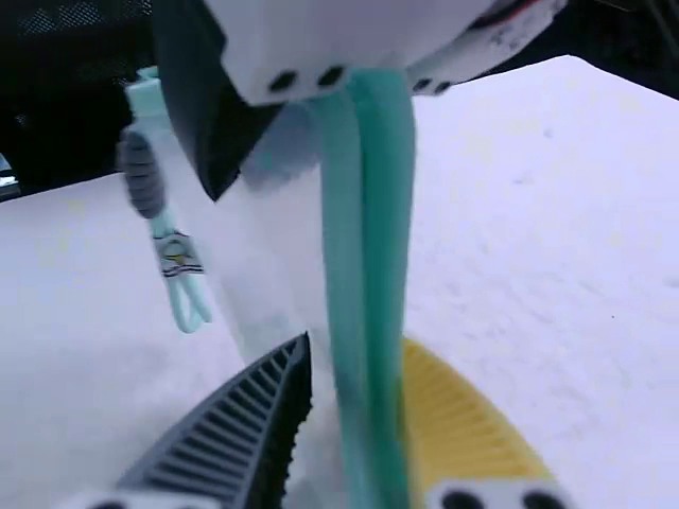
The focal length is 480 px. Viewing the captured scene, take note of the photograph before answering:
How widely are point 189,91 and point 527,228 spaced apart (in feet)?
1.191

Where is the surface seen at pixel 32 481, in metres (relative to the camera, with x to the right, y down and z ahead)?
(-0.166, 0.123, 0.257)

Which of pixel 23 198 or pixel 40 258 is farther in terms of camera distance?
pixel 23 198

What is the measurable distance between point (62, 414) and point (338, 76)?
0.291m

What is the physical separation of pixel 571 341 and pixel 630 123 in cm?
34.0

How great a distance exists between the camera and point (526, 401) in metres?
0.289

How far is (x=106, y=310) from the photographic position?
1.132 ft

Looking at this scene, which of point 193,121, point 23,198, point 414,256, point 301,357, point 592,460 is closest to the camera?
point 193,121

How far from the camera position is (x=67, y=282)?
36.5 centimetres

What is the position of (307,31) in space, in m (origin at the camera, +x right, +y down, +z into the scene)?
(-0.005, -0.032, 0.069)

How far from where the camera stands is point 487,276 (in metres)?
0.366

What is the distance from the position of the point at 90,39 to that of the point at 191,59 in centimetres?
51.1

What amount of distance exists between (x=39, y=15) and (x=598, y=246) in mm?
552

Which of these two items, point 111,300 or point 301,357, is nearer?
point 301,357

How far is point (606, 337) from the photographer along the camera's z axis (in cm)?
32.3

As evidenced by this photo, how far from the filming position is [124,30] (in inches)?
20.20

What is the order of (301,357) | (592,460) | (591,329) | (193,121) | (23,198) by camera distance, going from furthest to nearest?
(23,198), (591,329), (592,460), (301,357), (193,121)

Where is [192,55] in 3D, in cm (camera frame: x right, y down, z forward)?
(-2.8, -3.7, 9.0)

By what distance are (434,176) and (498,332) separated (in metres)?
0.190

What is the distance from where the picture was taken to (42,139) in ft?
1.908

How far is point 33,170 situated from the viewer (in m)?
0.610

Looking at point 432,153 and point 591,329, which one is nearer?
point 591,329

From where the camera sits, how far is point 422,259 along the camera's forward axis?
0.381 m
